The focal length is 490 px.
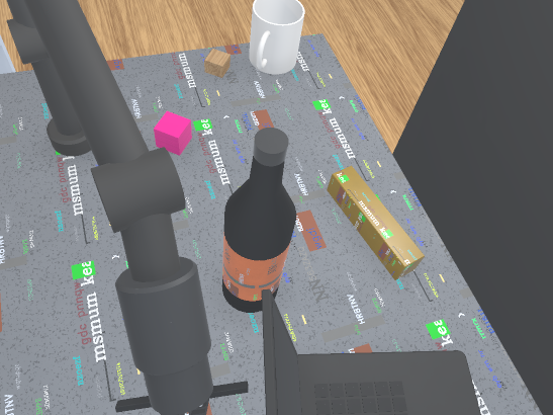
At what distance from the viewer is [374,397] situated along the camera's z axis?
0.594 metres

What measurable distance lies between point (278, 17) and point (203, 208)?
16.16 inches

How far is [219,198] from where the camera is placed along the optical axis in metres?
0.745

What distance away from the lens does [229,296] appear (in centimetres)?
63.1

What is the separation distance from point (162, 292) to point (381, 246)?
0.398 metres

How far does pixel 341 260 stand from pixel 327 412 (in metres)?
0.213

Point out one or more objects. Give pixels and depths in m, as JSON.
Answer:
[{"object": "bottle", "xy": [258, 226], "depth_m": 0.483}, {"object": "mug", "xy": [274, 35], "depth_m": 0.840}, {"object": "block", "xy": [216, 63], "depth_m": 0.867}, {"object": "box", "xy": [374, 223], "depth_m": 0.697}]

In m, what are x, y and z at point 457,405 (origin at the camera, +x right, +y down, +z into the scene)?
(0.223, 0.244, 0.599)

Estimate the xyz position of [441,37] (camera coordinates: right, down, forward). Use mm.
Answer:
(786, -809, 2329)

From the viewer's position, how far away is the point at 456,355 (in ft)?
2.081

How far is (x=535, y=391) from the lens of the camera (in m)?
1.113

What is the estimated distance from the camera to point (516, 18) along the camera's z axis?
94.1 centimetres

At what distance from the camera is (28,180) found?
0.726 metres

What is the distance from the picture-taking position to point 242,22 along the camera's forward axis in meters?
2.226

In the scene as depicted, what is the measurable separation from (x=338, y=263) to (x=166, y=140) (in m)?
0.324
